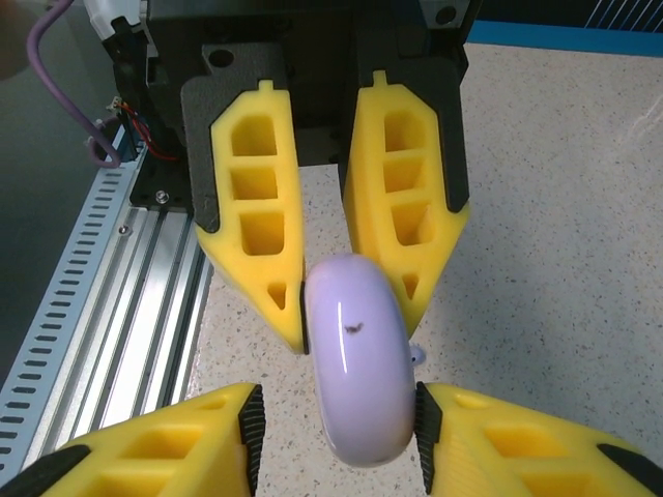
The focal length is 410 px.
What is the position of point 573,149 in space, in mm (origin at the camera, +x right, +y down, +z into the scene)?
(298, -128, 498)

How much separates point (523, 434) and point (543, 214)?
43.2cm

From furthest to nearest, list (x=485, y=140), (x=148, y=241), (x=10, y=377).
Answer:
(x=485, y=140) > (x=148, y=241) > (x=10, y=377)

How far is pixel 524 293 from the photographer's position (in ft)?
1.300

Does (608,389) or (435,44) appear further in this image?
(608,389)

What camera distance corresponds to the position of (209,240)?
0.094 m

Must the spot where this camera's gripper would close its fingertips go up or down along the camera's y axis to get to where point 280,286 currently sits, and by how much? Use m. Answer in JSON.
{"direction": "up", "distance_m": 0.027}

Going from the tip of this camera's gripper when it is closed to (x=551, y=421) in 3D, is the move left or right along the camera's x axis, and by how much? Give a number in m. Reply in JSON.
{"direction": "right", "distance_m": 0.036}

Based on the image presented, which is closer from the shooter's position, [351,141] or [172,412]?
[172,412]

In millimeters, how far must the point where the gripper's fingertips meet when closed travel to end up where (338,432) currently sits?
13

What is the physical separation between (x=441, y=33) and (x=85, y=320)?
37.3 cm

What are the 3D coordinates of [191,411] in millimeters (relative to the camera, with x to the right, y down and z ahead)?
(-26, 29, 74)

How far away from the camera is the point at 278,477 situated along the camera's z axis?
1.011ft

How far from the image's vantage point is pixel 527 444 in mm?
69

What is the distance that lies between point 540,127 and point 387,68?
1.632 feet

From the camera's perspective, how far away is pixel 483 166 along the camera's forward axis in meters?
0.478

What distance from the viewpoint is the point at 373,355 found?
77 millimetres

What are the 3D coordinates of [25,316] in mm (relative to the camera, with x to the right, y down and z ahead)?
(-279, 58, 364)

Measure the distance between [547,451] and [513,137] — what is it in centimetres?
51.0

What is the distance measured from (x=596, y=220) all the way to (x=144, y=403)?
0.488 meters

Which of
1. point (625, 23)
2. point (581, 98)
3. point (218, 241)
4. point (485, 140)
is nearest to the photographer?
point (218, 241)

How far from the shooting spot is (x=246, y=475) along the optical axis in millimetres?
79

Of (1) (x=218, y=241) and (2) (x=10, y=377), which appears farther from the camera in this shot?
(2) (x=10, y=377)

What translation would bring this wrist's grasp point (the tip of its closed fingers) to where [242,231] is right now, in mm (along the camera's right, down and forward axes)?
(-23, -40, 4)

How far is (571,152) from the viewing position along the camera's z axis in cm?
49.6

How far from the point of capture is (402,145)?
109mm

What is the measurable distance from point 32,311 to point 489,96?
57.7cm
